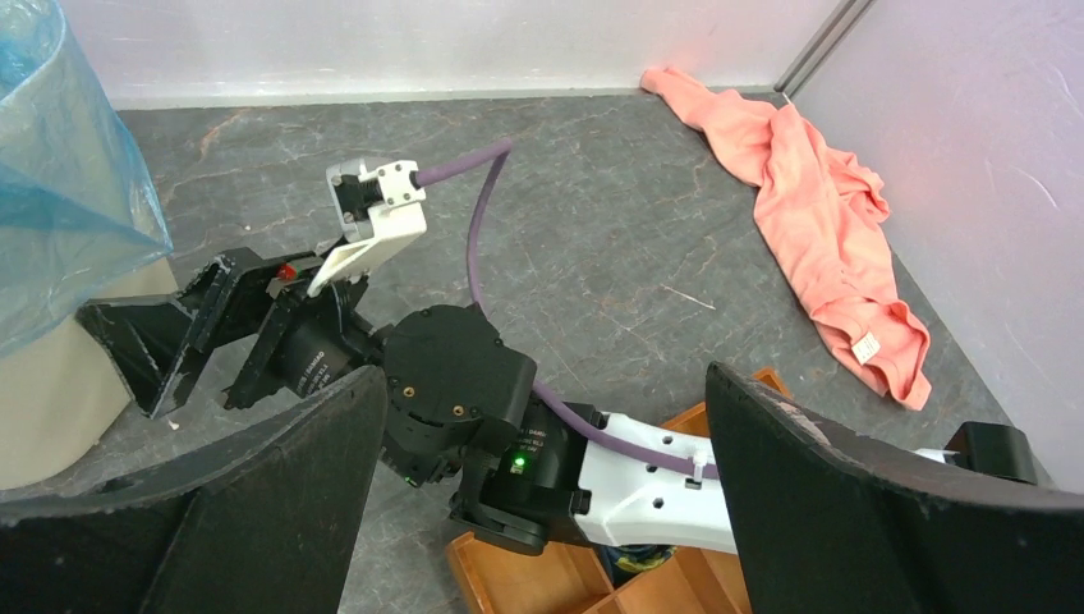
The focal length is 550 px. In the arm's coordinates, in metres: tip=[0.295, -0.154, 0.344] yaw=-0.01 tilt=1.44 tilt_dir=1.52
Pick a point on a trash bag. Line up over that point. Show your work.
Trash bag: at (85, 233)
Where the gripper would land: (425, 552)
Error right in the picture ≈ -0.191 m
Error up in the picture ≈ 0.105 m
Picture right, in the arm's axes = (cos(yaw), sin(yaw)) = (cos(-0.01), sin(-0.01)) = (1.000, -0.010)
Picture up, in the arm's axes = (-sin(yaw), cos(yaw)) = (0.010, 1.000)
Move = error right × picture right + error up × picture up = -0.191 × (1.000, -0.010) + 0.105 × (0.010, 1.000) = (-0.190, 0.107) m
New position = tip + move = (0.295, -0.154) + (-0.190, 0.107) = (0.105, -0.047) m
Length of the move = √((-0.190)² + 0.107²) = 0.218 m
Lined up already (within 0.02 m)? 0.218 ≥ 0.02, so no
